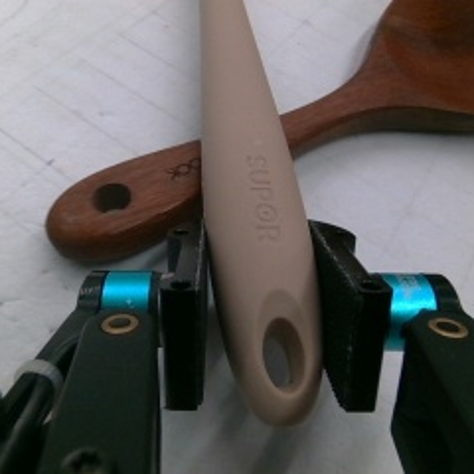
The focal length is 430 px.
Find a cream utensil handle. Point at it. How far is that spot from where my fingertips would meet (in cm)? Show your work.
Where the fingertips would meet: pixel (252, 264), depth ≈ 11.4 cm
Cream utensil handle: pixel (253, 212), depth ≈ 8.0 cm
Ahead = object depth - fingertip depth = 8.0 - 11.4 = -3.4 cm
Right of the fingertips ≈ -0.3 cm
Down from the fingertips ≈ -1.2 cm
Distance = √(ahead² + right² + down²) = √((-3.4)² + (-0.3)² + (-1.2)²) = 3.6 cm
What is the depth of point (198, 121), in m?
0.143
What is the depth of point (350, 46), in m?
0.173
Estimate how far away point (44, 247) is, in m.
0.114
